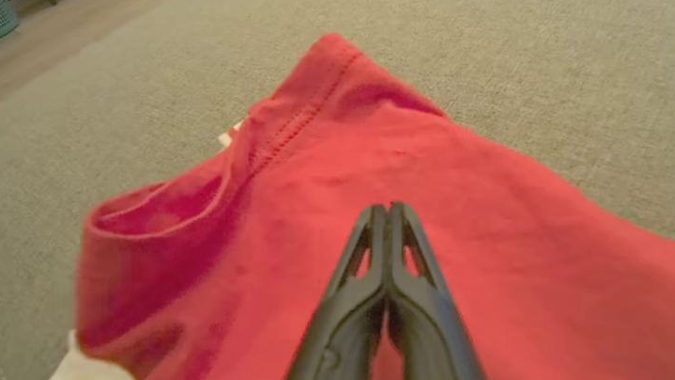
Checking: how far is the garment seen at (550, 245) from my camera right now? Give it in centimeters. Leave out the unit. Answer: 11.5
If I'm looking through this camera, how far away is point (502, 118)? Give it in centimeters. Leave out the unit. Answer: 19.3
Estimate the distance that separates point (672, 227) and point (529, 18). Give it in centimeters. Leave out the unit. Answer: 14.4
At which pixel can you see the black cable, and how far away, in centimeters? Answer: not found
